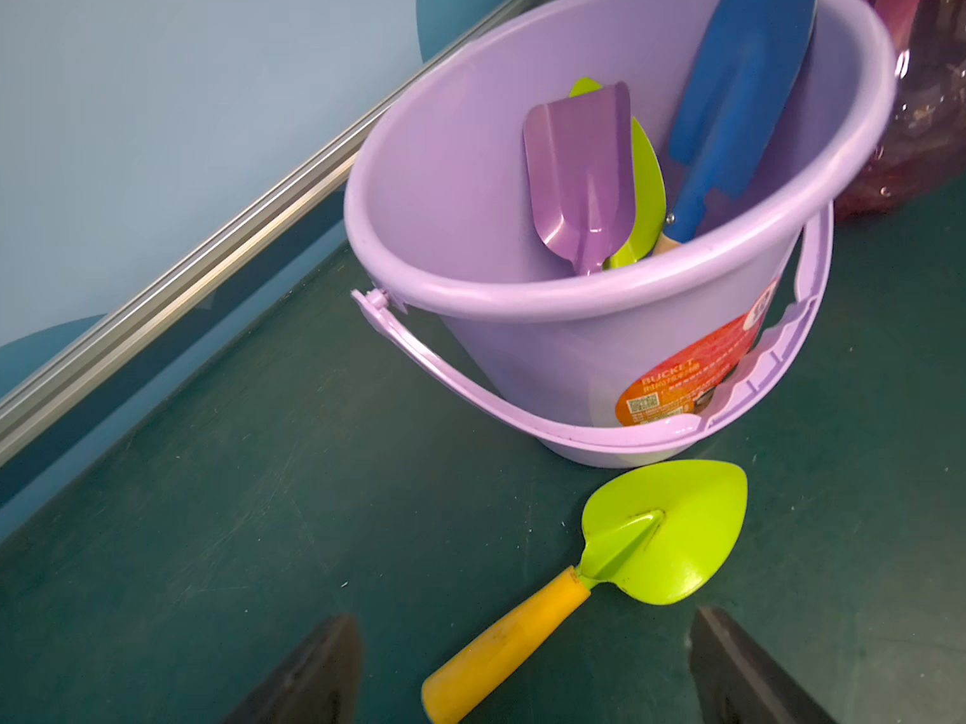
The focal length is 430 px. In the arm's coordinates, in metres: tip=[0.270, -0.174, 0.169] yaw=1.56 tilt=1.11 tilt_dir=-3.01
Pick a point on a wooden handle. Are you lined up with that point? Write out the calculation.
Wooden handle: at (484, 664)
Where the gripper would land if lowered vertically: (610, 662)
Error right in the image: about -0.059 m
Error up in the image: about -0.001 m
Image right, in the arm's axes = (cos(yaw), sin(yaw)) = (cos(1.56), sin(1.56)) = (0.011, 1.000)
Image up, in the arm's axes = (-sin(yaw), cos(yaw)) = (-1.000, 0.011)
Move = error right * image right + error up * image up = -0.059 * (0.011, 1.000) + (-0.001) * (-1.000, 0.011) = (0.000, -0.059) m
New position = tip + move = (0.270, -0.174) + (0.000, -0.059) = (0.270, -0.233) m
Distance to move = sqrt(0.000^2 + (-0.059)^2) = 0.059 m
Lined up (within 0.02 m)? 0.059 >= 0.02, so no
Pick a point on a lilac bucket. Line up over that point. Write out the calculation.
Lilac bucket: at (564, 338)
Where the gripper would land if lowered vertically: (610, 662)
Error right in the image: about 0.013 m (as if seen from straight overhead; perspective puts the point's pixel left of the landing spot)
Error up in the image: about 0.074 m
Image right, in the arm's axes = (cos(yaw), sin(yaw)) = (cos(1.56), sin(1.56)) = (0.011, 1.000)
Image up, in the arm's axes = (-sin(yaw), cos(yaw)) = (-1.000, 0.011)
Move = error right * image right + error up * image up = 0.013 * (0.011, 1.000) + 0.074 * (-1.000, 0.011) = (-0.074, 0.014) m
New position = tip + move = (0.270, -0.174) + (-0.074, 0.014) = (0.196, -0.160) m
Distance to move = sqrt((-0.074)^2 + 0.014^2) = 0.075 m
Already lined up (within 0.02 m)? 0.075 >= 0.02, so no
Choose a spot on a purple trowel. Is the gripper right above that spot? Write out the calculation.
Purple trowel: at (578, 129)
Where the gripper would land if lowered vertically: (610, 662)
Error right in the image: about 0.026 m (as if seen from straight overhead; perspective puts the point's pixel left of the landing spot)
Error up in the image: about 0.236 m
Image right, in the arm's axes = (cos(yaw), sin(yaw)) = (cos(1.56), sin(1.56)) = (0.011, 1.000)
Image up, in the arm's axes = (-sin(yaw), cos(yaw)) = (-1.000, 0.011)
Move = error right * image right + error up * image up = 0.026 * (0.011, 1.000) + 0.236 * (-1.000, 0.011) = (-0.236, 0.029) m
New position = tip + move = (0.270, -0.174) + (-0.236, 0.029) = (0.034, -0.145) m
Distance to move = sqrt((-0.236)^2 + 0.029^2) = 0.238 m
Lined up (within 0.02 m)? 0.238 >= 0.02, so no
